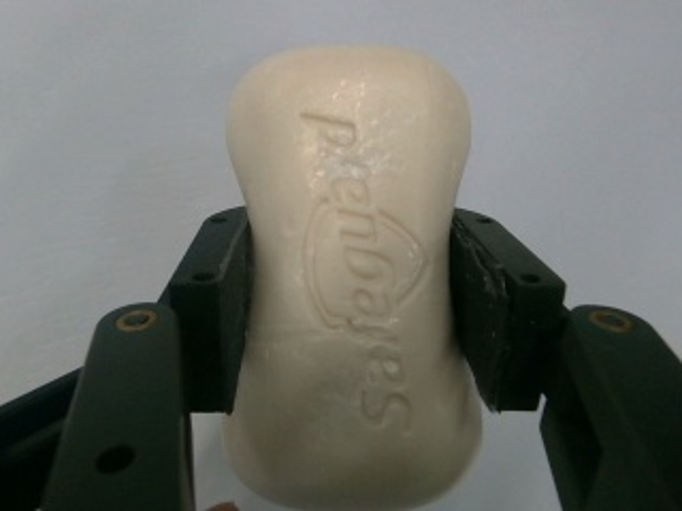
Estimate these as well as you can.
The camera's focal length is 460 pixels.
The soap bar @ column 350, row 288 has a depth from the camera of 8.7 centimetres.
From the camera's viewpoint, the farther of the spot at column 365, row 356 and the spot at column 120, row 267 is the spot at column 120, row 267.
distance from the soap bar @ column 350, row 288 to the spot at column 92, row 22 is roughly 13.4 centimetres
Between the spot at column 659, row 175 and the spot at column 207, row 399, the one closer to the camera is the spot at column 207, row 399.
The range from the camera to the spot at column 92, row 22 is 14.8 centimetres.
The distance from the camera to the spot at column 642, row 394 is 6.0 centimetres.
